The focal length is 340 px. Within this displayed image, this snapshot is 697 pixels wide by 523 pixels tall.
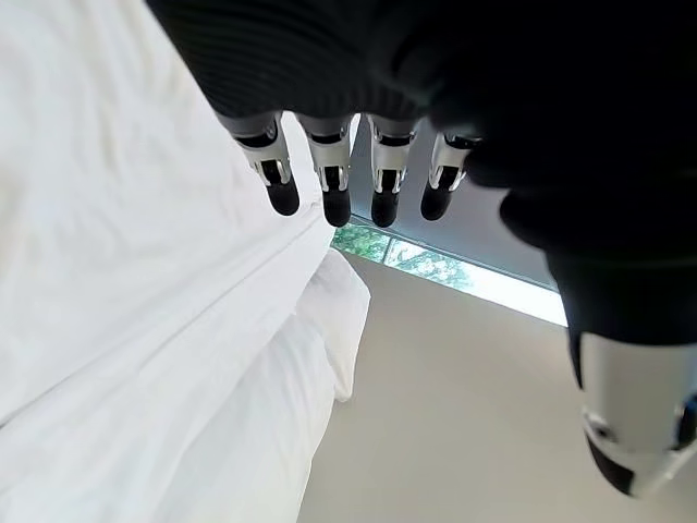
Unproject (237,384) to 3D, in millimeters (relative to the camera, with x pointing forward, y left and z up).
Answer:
(583, 202, -176)

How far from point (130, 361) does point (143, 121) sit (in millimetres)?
230

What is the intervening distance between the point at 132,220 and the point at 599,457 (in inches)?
13.84

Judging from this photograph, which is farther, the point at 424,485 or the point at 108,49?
the point at 424,485

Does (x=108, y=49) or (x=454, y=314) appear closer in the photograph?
(x=108, y=49)

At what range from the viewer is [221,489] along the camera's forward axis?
47.0cm

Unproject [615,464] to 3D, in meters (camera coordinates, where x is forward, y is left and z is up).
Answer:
(0.072, -0.055, -0.039)

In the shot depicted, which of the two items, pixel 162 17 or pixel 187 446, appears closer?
pixel 162 17

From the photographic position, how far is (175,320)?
1.315 ft

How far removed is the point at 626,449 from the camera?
0.225 ft

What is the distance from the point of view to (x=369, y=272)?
3.931 ft

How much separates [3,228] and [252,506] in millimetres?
474

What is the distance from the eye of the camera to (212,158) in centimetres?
37.8

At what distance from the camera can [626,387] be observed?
6.2cm

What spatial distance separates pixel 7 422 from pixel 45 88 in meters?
0.230

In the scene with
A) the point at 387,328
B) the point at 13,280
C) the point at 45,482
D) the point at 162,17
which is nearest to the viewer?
the point at 162,17

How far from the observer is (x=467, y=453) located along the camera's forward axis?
818mm

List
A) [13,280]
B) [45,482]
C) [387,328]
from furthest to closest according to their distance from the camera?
[387,328]
[45,482]
[13,280]

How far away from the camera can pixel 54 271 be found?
0.251 meters

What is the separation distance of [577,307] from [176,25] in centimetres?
9.1

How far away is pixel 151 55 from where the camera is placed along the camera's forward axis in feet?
0.873

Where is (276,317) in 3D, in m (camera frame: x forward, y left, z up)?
(0.708, 0.166, -0.076)

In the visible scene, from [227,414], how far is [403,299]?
28.03 inches
